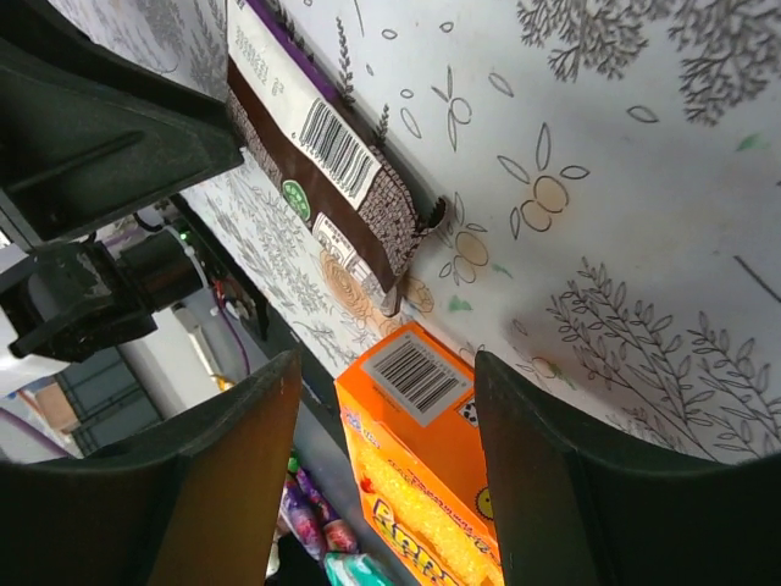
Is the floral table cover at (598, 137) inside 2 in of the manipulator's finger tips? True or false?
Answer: False.
